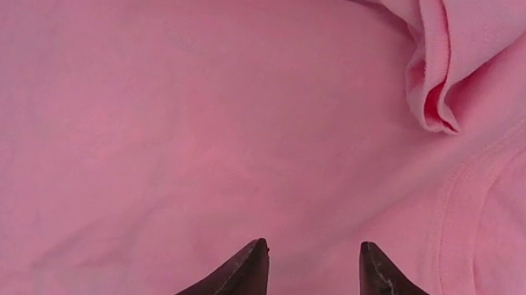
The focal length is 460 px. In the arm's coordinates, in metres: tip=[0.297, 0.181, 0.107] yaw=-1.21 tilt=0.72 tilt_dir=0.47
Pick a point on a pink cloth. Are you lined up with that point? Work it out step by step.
Pink cloth: pixel (164, 112)
Spot straight below the gripper: (336, 205)
Gap right in the image ≈ -0.090 m
Gap up in the image ≈ 0.048 m
Image right, in the arm's axes = (cos(yaw), sin(yaw)) = (cos(-1.21), sin(-1.21)) = (0.353, -0.936)
Image up, in the arm's axes = (-sin(yaw), cos(yaw)) = (0.936, 0.353)
Move = gap right × image right + gap up × image up = -0.090 × (0.353, -0.936) + 0.048 × (0.936, 0.353) = (0.013, 0.101) m
Target = tip + move = (0.297, 0.181) + (0.013, 0.101) = (0.310, 0.282) m
Length of the move = √(0.013² + 0.101²) = 0.102 m
Lined up (within 0.02 m)? 0.102 ≥ 0.02, so no
